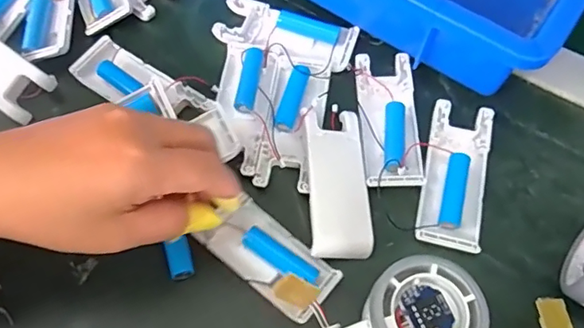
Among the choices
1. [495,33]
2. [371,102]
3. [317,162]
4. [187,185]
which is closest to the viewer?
[187,185]

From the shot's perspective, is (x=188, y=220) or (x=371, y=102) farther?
(x=371, y=102)

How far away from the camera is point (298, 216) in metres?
0.348

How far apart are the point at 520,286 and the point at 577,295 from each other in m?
0.037

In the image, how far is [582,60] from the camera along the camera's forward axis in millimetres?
387

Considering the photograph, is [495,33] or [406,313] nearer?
[406,313]

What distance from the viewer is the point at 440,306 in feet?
0.880

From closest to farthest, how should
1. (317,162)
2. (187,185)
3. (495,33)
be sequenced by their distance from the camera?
(187,185), (495,33), (317,162)

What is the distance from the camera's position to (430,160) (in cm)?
35.6

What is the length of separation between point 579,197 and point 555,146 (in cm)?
4.0

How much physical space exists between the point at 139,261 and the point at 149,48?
0.168 meters

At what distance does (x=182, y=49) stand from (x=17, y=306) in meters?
0.210

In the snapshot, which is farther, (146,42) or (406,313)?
(146,42)

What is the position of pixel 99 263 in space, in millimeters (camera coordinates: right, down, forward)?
(-122, 62, 327)

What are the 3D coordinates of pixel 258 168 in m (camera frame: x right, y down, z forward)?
(-0.022, 0.003, 0.345)

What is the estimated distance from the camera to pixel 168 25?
41.3cm

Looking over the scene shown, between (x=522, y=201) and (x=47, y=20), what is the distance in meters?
0.366

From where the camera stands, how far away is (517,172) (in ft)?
1.160

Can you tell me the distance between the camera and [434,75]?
0.388 m

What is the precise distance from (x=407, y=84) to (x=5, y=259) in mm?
294

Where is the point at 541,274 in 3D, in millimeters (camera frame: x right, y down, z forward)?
(156, 69, 325)

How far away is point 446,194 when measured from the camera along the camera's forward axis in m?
0.338

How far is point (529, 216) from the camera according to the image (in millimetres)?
342
